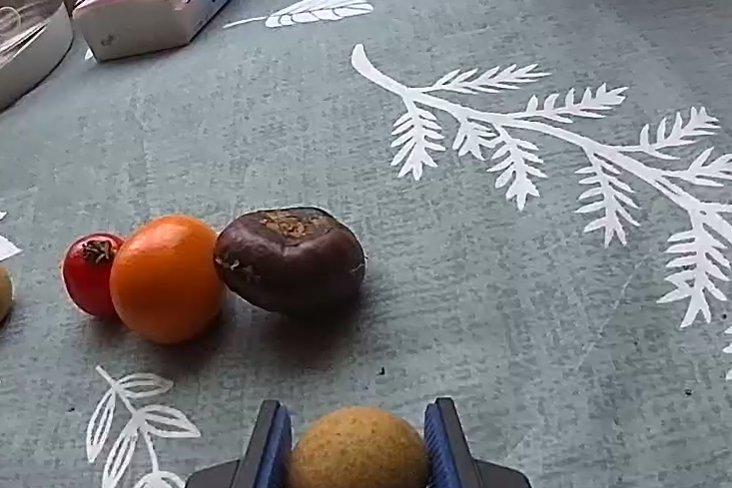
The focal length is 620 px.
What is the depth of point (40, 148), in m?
0.321
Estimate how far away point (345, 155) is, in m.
0.238
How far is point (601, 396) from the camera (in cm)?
14.0
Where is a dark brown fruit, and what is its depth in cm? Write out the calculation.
Position in the image: (293, 257)
Opposite edges: (215, 260), (365, 260)
Size in pixels = 365 − 215 = 150 px
True size ≈ 4.3 cm
Depth = focal length × true size / size in pixels = 620 × 4.3 / 150 = 17.8 cm
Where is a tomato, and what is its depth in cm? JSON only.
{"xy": [88, 262], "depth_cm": 19.6}
